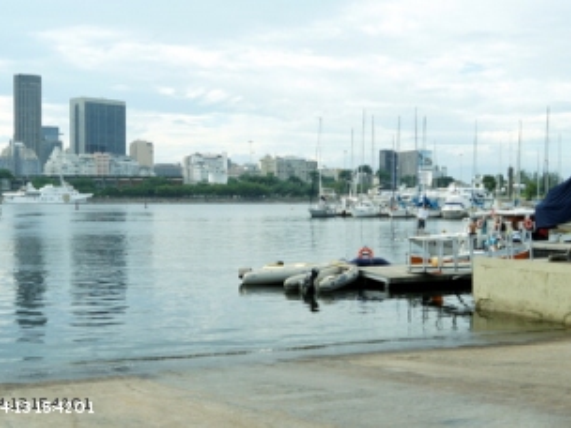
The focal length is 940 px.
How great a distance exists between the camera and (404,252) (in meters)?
60.5

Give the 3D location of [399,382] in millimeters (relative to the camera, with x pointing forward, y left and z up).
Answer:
(13744, -1679, -2484)

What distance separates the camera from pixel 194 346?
23.8 m

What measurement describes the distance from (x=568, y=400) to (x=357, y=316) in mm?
18267

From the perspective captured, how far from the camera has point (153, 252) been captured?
61.7 meters

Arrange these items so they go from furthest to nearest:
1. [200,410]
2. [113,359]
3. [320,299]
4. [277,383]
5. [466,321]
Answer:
[320,299] → [466,321] → [113,359] → [277,383] → [200,410]

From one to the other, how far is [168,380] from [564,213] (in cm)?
1574

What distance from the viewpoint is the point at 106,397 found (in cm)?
1325

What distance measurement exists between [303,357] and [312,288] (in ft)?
52.9

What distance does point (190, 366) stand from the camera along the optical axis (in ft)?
60.9

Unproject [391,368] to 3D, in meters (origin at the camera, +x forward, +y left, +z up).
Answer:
(15.54, -1.77, -2.59)

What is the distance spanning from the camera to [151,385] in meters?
14.5

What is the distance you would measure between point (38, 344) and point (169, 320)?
547 centimetres

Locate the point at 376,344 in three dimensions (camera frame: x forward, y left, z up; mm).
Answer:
(22261, -2178, -3119)

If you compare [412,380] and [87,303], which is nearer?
[412,380]

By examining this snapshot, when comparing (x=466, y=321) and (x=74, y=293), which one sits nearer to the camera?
(x=466, y=321)

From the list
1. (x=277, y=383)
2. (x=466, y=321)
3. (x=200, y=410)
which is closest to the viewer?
(x=200, y=410)

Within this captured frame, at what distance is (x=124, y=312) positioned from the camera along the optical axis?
3109 cm

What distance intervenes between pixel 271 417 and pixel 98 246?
5849cm

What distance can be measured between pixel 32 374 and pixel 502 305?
13313 mm

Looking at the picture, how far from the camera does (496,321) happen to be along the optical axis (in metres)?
25.3

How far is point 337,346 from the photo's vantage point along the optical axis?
22.3 meters

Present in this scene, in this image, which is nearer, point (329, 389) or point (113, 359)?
point (329, 389)
